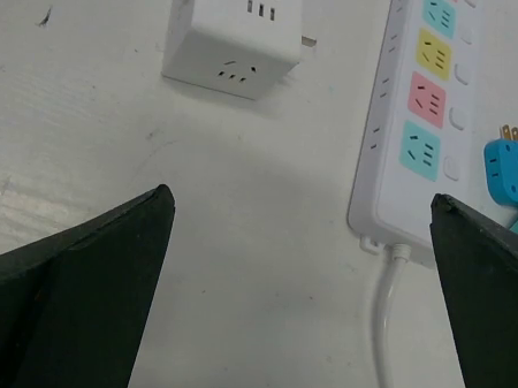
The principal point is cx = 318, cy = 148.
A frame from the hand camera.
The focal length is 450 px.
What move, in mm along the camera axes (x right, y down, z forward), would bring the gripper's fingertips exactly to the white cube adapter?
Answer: (-36, -83, 74)
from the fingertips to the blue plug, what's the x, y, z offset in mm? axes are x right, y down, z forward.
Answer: (171, 2, 230)
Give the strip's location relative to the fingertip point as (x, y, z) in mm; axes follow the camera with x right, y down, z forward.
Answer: (84, -61, 178)
